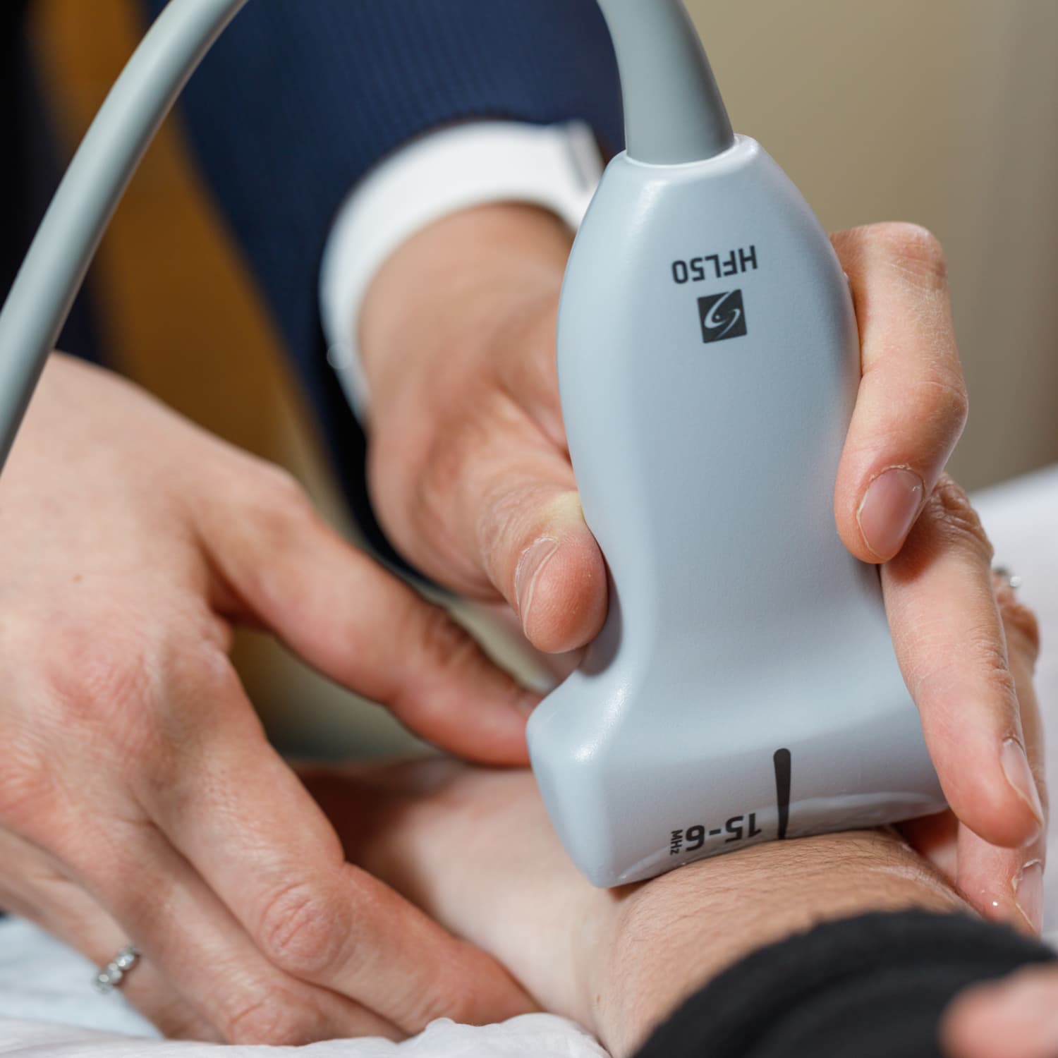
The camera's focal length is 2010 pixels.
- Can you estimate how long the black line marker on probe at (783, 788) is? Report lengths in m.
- 0.013 meters.
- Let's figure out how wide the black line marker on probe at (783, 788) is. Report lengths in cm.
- 0.2 centimeters.
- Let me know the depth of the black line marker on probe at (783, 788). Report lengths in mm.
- 306 millimeters.
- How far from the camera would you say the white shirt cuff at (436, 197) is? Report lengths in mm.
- 458 millimeters.
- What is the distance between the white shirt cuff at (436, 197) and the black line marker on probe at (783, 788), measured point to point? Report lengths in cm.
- 20.0 centimeters.
